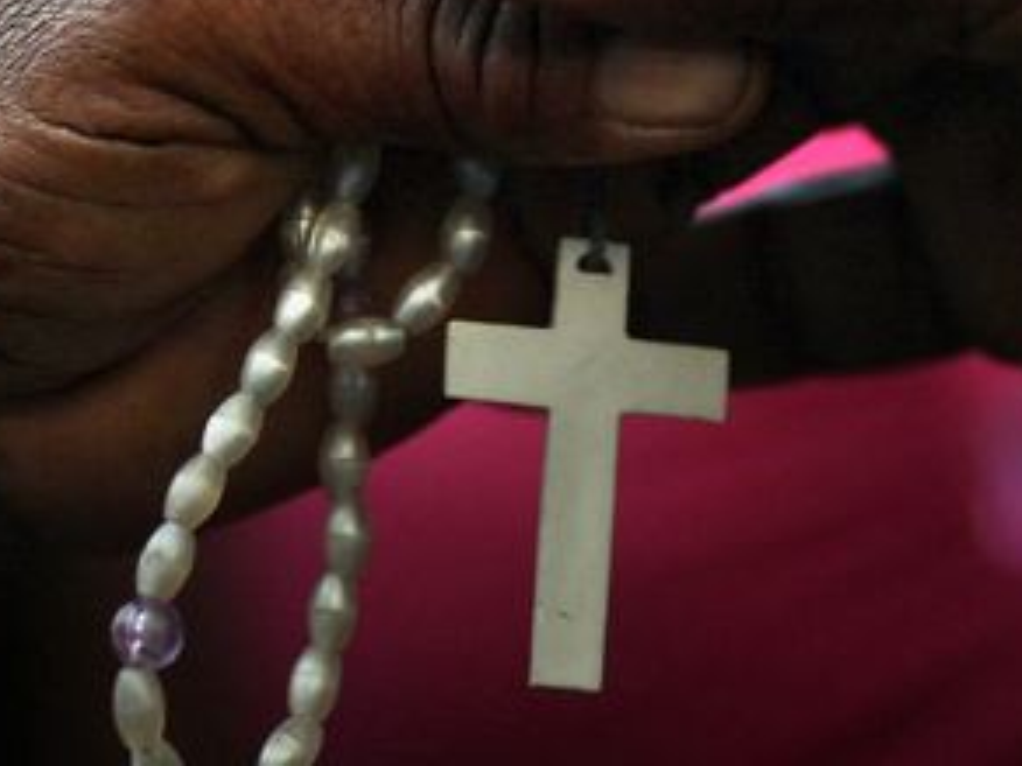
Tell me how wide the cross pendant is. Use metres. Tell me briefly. About 0.028 m across.
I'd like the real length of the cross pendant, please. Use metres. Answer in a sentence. It comes to about 0.044 m.
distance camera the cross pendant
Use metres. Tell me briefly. Approximately 0.367 m.
